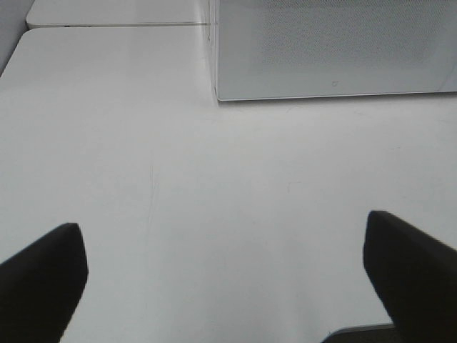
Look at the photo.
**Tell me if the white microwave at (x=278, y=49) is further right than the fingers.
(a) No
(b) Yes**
b

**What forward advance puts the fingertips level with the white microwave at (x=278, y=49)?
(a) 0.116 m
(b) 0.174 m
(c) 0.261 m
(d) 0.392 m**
d

